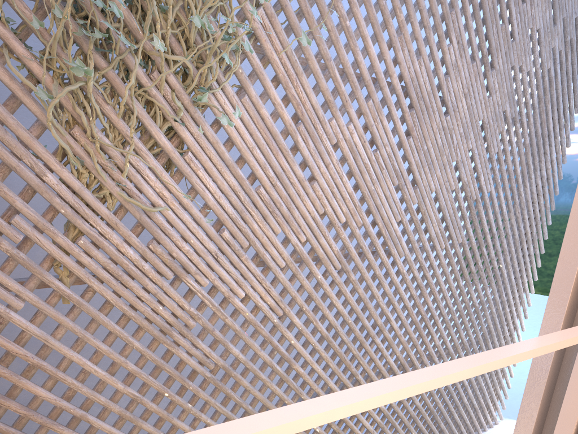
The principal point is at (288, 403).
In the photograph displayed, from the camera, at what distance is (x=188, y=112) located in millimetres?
1577

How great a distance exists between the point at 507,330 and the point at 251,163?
2.93m

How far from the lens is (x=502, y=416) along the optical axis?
14.8 ft

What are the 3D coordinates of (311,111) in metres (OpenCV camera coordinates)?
(0.09, -1.19, 1.89)

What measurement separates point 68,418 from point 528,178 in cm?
384

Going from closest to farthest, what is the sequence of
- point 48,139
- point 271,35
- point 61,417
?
point 271,35 → point 48,139 → point 61,417

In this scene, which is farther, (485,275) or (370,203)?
(485,275)

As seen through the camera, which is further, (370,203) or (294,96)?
(370,203)

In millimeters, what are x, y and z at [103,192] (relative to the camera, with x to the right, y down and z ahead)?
(-593, -673, 1480)

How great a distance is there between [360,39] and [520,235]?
184cm

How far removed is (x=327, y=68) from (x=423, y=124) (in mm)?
709

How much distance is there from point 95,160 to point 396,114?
4.95 ft

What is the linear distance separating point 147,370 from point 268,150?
189 centimetres

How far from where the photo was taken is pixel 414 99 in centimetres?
227

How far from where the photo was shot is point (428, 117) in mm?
2374

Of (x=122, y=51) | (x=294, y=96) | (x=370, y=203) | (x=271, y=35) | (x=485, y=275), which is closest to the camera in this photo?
(x=122, y=51)

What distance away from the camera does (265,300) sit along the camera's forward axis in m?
2.06

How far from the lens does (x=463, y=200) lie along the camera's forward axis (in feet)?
9.30

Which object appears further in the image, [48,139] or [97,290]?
[48,139]

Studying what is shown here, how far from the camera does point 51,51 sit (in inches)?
49.3

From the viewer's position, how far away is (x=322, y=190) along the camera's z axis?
2.08 m

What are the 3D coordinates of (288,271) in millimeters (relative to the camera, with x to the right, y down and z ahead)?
(-2, -1050, 3685)

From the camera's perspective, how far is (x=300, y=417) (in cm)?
24
